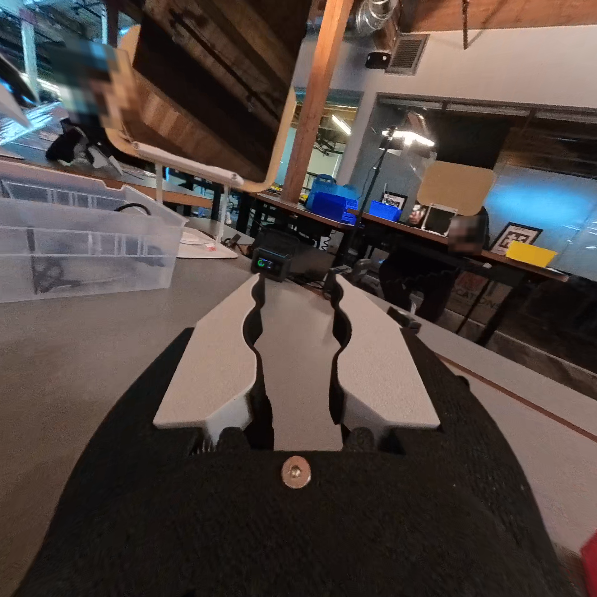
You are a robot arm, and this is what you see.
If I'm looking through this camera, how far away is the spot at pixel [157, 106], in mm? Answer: 484
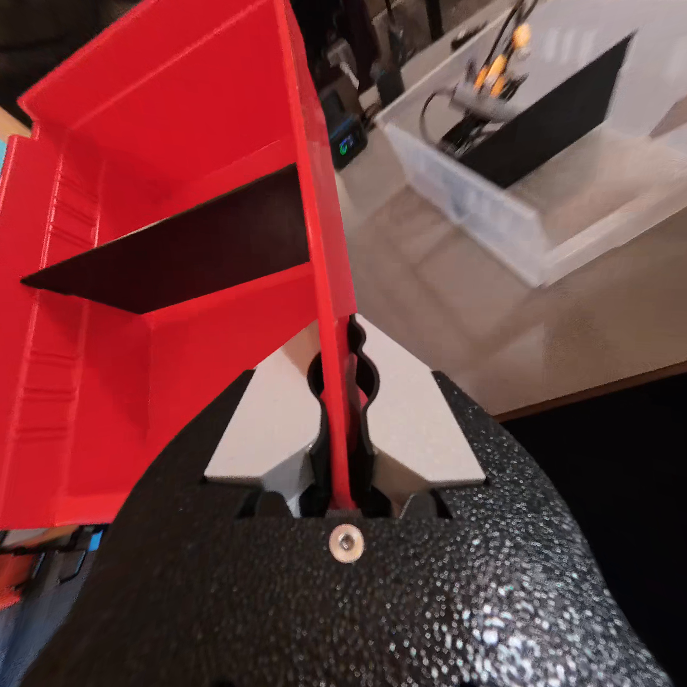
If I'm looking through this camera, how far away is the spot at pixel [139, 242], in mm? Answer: 166
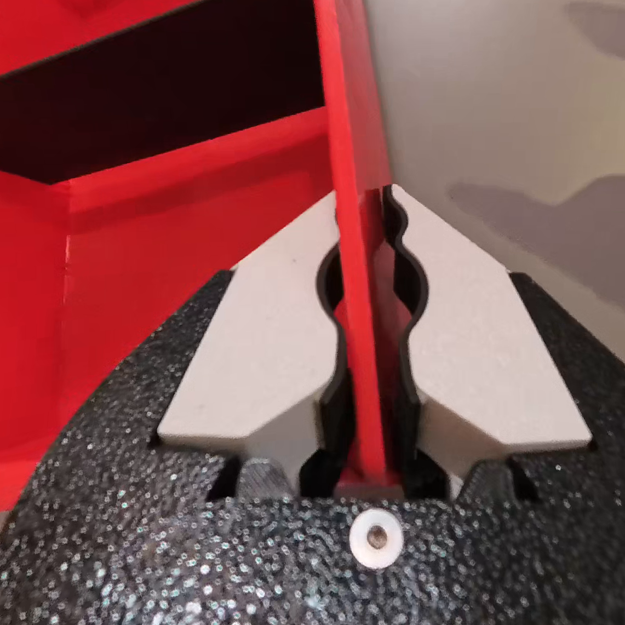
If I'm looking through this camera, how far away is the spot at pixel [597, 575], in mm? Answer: 49
